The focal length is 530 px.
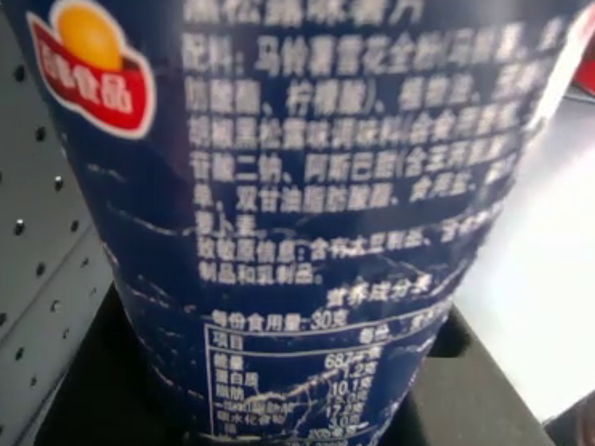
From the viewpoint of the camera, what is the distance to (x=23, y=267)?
17.7cm

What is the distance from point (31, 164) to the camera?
0.546 feet

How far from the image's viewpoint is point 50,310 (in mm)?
204

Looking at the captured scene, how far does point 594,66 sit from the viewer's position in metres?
0.44

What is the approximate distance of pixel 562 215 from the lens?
0.35 metres

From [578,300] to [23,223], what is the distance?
27.9 cm

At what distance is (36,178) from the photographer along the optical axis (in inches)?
6.74

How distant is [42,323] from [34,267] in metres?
0.03

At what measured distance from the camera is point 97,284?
238mm

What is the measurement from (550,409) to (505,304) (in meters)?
0.06

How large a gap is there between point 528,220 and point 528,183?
0.123 feet

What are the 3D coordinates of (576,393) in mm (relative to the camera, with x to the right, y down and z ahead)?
(127, 79, 262)

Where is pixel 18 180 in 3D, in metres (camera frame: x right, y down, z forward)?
(-0.092, -0.014, 0.162)

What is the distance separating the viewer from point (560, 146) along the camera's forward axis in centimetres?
40.4

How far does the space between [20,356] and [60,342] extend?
2.7 cm

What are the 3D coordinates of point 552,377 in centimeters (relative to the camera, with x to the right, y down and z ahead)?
(11.8, 7.3, 26.6)

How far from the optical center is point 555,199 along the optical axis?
1.182ft
